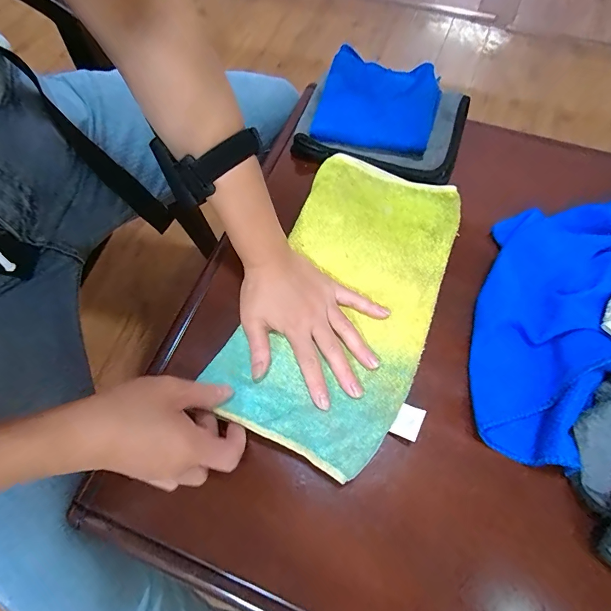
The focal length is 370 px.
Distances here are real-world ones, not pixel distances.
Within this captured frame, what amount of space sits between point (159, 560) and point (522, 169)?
572 millimetres

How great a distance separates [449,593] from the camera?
281 millimetres

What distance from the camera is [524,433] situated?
31.3 cm

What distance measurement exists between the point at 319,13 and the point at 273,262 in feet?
4.82

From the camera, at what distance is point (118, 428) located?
0.23m

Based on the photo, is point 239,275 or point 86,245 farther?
point 239,275

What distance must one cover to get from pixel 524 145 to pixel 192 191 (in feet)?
1.39

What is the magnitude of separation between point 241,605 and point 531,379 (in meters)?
0.30

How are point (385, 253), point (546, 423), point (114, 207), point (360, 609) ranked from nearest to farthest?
point (360, 609), point (546, 423), point (385, 253), point (114, 207)

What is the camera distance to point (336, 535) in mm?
301

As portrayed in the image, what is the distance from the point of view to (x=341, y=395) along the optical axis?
1.090 feet

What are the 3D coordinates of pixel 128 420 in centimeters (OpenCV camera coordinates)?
(-11.3, 7.3, 23.5)

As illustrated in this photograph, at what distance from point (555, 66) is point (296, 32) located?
3.079ft

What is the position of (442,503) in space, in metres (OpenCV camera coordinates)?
(0.115, 0.166, 0.307)

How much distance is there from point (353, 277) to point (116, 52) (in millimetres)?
264

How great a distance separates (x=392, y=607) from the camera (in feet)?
0.91

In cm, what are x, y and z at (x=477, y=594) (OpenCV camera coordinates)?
(13.1, 22.0, 28.0)

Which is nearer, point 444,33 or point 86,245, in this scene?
point 86,245

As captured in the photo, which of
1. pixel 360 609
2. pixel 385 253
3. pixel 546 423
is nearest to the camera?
pixel 360 609

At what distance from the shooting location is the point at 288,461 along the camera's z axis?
32.3cm

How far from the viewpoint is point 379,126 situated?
459mm

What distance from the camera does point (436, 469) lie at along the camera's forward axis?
318 millimetres

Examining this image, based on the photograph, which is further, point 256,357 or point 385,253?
point 385,253
